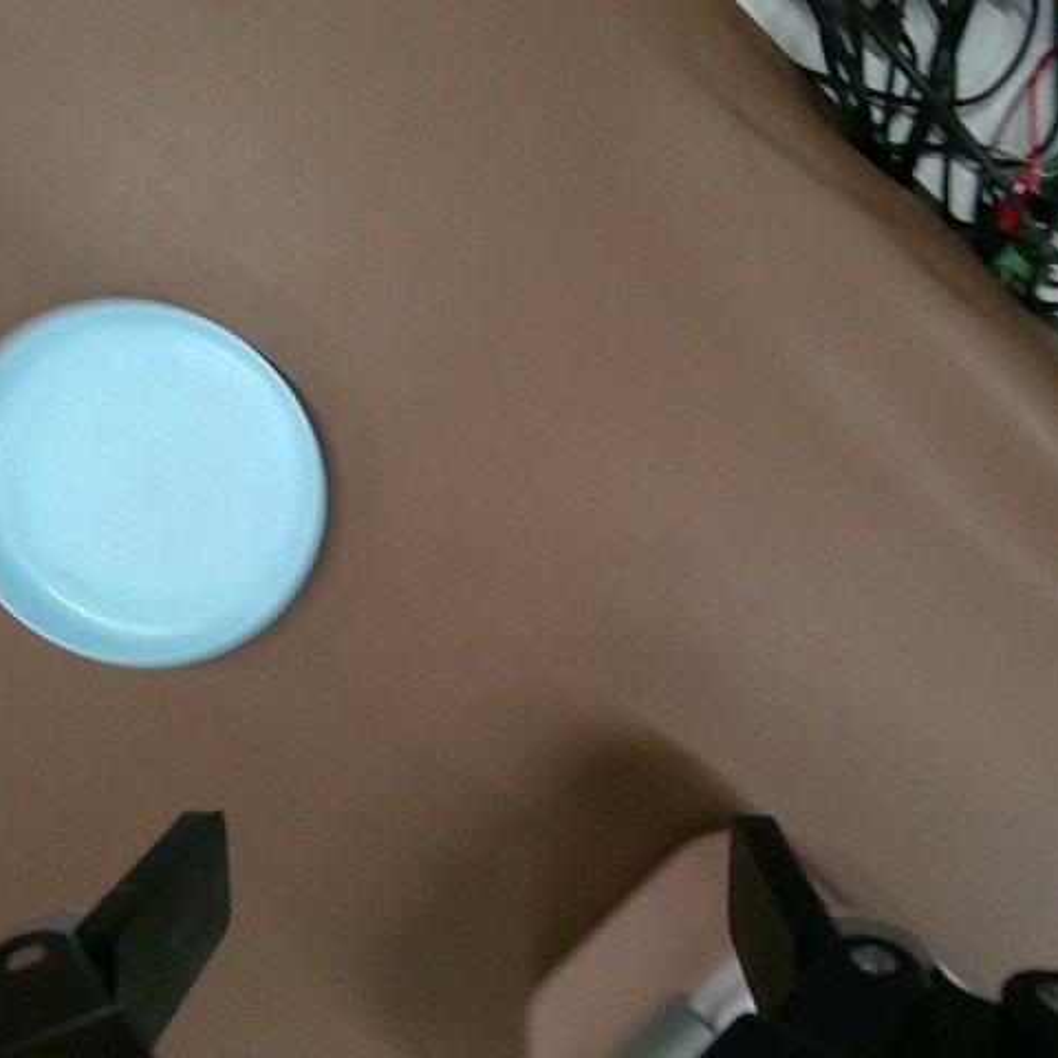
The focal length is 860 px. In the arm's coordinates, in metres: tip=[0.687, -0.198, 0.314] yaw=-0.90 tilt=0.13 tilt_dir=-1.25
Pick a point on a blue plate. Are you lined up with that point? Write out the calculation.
Blue plate: pixel (135, 481)
Spot straight below the gripper: (441, 576)
Offset right in the picture ≈ -0.158 m
Offset up in the picture ≈ 0.059 m
Picture right, in the arm's axes = (cos(yaw), sin(yaw)) = (cos(-0.90), sin(-0.90)) = (0.622, -0.783)
Picture up, in the arm's axes = (-sin(yaw), cos(yaw)) = (0.783, 0.622)
Move = offset right × picture right + offset up × picture up = -0.158 × (0.622, -0.783) + 0.059 × (0.783, 0.622) = (-0.052, 0.160) m
Target = tip + move = (0.687, -0.198) + (-0.052, 0.160) = (0.635, -0.038) m
Distance to move = √((-0.052)² + 0.160²) = 0.168 m
Lined up (within 0.02 m)? 0.168 ≥ 0.02, so no
